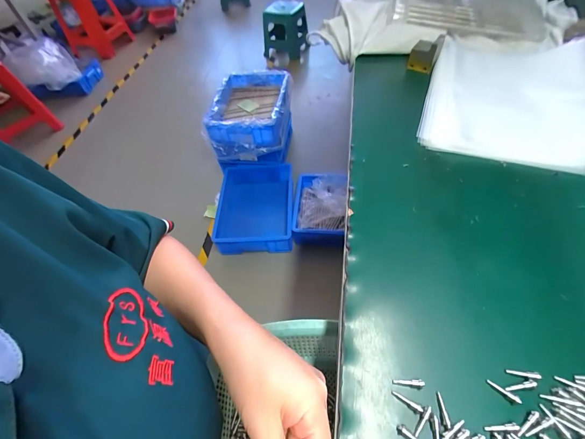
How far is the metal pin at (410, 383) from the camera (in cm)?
25.7
